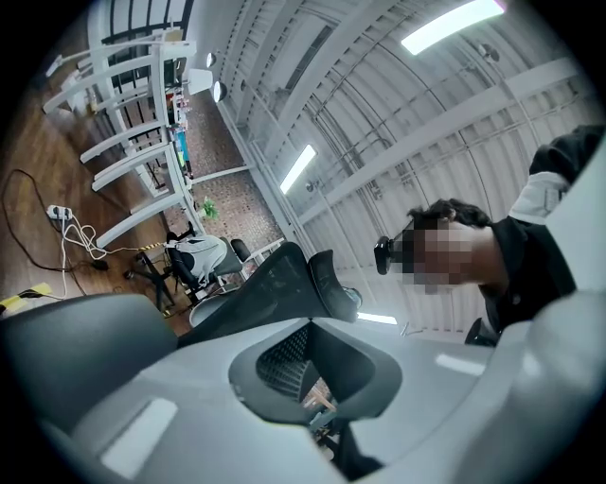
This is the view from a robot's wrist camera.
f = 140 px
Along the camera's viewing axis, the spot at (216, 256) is 1.09 m out.
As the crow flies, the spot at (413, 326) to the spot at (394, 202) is 2.52 m.
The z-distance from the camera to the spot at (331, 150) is 2.05 m.
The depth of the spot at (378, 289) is 2.63 m.
